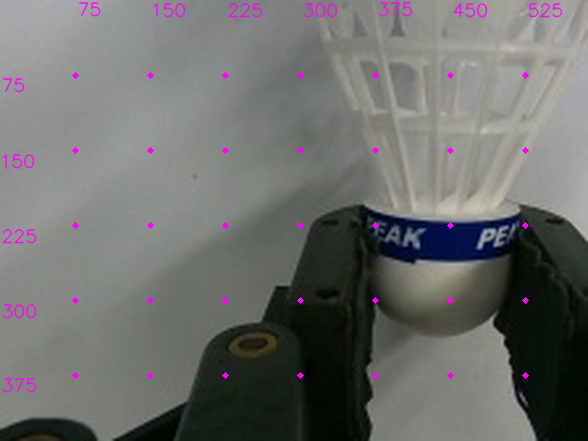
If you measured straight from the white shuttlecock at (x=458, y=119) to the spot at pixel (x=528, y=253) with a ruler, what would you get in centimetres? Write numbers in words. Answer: three centimetres
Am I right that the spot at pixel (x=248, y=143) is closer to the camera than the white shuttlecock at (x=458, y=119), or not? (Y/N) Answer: N
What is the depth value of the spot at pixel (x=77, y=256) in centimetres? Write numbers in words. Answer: thirteen centimetres
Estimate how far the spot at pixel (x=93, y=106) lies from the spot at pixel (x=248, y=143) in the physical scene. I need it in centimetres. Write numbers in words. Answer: three centimetres
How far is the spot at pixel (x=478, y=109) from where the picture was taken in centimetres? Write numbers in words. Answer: six centimetres
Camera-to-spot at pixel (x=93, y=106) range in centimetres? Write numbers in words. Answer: thirteen centimetres
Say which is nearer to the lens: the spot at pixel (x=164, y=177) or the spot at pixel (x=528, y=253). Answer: the spot at pixel (x=528, y=253)
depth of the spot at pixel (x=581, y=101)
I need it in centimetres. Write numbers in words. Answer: thirteen centimetres
